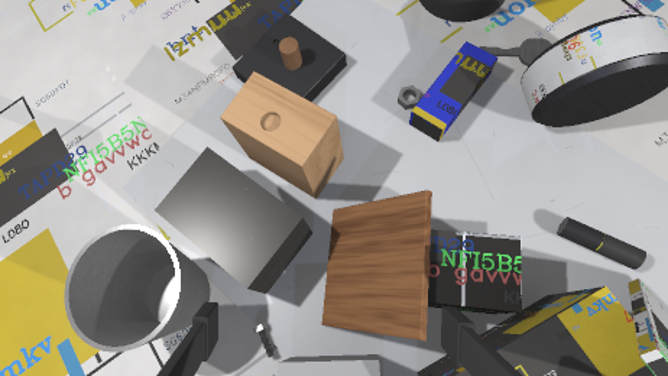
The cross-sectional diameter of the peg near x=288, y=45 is 1.5 centimetres.
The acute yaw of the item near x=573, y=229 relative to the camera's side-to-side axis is 29°.
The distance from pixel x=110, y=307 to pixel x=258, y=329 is 10.4 centimetres.
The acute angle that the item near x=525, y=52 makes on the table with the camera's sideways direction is 8°.
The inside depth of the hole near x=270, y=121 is 0.4 centimetres.
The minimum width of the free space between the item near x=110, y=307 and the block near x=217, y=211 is 0.9 centimetres.
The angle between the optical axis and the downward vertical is 18°.
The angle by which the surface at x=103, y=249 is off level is 81°.
